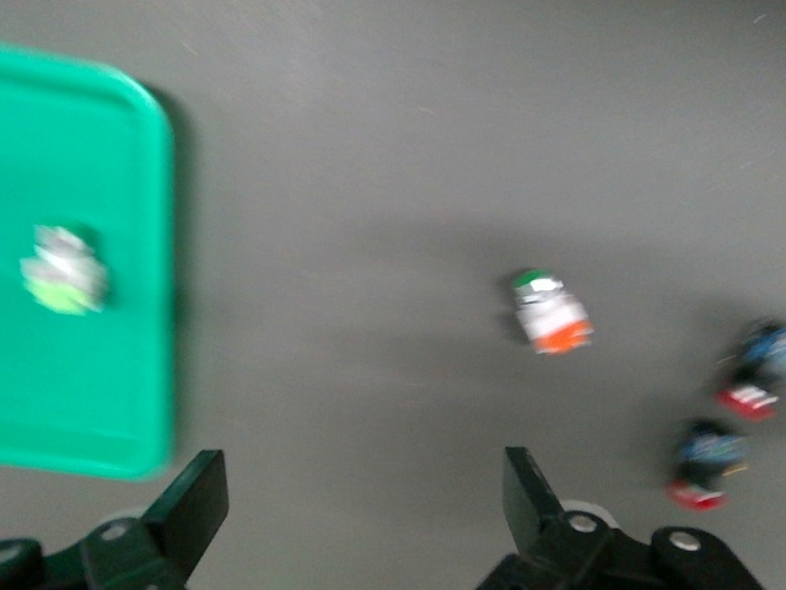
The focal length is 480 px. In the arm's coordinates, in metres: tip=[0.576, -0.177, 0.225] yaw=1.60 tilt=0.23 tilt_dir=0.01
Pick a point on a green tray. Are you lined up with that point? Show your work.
Green tray: pixel (86, 138)
Going straight down, the gripper lands at: (384, 286)
Error right in the image ≈ -0.212 m
Error up in the image ≈ 0.118 m
Image right, in the arm's axes = (cos(yaw), sin(yaw)) = (cos(1.60), sin(1.60)) = (-0.029, 1.000)
Image up, in the arm's axes = (-sin(yaw), cos(yaw)) = (-1.000, -0.029)
Move = error right × image right + error up × image up = -0.212 × (-0.029, 1.000) + 0.118 × (-1.000, -0.029) = (-0.112, -0.215) m
Target = tip + move = (0.576, -0.177) + (-0.112, -0.215) = (0.464, -0.392) m
Length of the move = √((-0.112)² + (-0.215)²) = 0.242 m
Lined up (within 0.02 m)? 0.242 ≥ 0.02, so no
